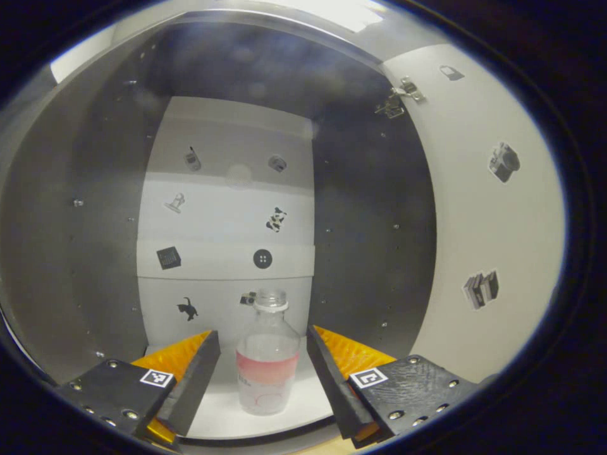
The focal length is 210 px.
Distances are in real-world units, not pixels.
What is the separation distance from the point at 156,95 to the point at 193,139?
5.50 inches

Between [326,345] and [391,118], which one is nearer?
[326,345]

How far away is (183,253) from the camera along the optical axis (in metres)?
0.292

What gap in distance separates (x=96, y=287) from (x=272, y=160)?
0.402 metres

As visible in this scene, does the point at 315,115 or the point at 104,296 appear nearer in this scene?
the point at 104,296

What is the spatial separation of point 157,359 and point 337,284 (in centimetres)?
31.0

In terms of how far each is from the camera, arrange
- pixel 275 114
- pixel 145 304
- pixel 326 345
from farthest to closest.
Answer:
pixel 275 114 → pixel 145 304 → pixel 326 345

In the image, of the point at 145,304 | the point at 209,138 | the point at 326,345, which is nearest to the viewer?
the point at 326,345

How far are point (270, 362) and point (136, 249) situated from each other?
29.4 centimetres

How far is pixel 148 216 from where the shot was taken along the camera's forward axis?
0.882 feet

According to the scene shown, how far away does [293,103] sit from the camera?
0.382 m

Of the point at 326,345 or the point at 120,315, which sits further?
the point at 120,315

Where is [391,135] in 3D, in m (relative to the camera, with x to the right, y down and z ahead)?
(0.140, -0.154, 0.256)

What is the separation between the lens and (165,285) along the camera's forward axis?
0.268 meters

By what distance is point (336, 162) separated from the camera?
0.378m

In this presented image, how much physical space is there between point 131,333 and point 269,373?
235 millimetres

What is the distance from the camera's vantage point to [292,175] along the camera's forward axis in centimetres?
42.5

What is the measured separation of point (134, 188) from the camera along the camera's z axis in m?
0.225

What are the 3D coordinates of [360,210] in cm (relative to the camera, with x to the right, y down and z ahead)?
(9.4, -3.2, 31.9)

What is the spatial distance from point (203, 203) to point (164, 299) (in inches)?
8.20

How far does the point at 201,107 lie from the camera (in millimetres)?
333

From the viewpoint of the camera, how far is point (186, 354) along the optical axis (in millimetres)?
90

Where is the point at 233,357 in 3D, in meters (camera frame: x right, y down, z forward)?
(-0.112, 0.270, 0.277)
